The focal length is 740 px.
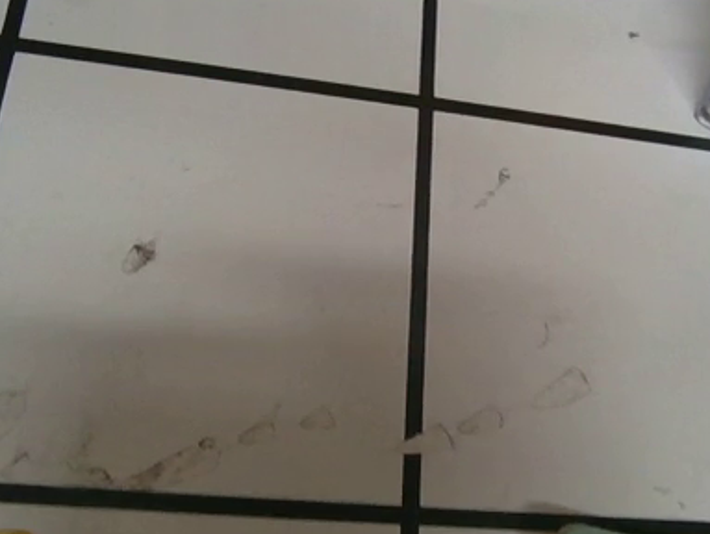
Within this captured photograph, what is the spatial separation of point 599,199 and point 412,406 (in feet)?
0.240

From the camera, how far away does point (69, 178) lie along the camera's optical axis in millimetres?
168

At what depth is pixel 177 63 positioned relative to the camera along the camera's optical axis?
0.594ft

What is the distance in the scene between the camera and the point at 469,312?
16.9 centimetres

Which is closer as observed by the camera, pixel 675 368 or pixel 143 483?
pixel 143 483

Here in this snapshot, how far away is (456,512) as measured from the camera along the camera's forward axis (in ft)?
0.503

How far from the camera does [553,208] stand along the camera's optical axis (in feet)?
0.595

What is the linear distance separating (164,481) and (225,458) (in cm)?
1.3

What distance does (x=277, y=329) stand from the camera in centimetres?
16.2

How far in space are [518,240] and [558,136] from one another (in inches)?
1.27

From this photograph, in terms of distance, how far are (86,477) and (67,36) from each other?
103mm

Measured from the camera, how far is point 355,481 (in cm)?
15.3

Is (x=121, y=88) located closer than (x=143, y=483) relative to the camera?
No

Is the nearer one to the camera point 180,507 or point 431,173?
point 180,507

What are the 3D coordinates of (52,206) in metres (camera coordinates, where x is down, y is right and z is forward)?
(-0.013, -0.066, 0.165)

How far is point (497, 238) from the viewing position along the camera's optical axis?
177mm

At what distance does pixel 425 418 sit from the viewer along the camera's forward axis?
0.160 metres

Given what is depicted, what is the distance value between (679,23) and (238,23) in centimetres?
12.3

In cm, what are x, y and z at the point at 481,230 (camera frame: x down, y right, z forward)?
(-0.9, 3.1, 17.7)

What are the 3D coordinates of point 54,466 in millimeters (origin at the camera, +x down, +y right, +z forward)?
(40, -60, 147)

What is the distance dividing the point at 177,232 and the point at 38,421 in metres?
0.049
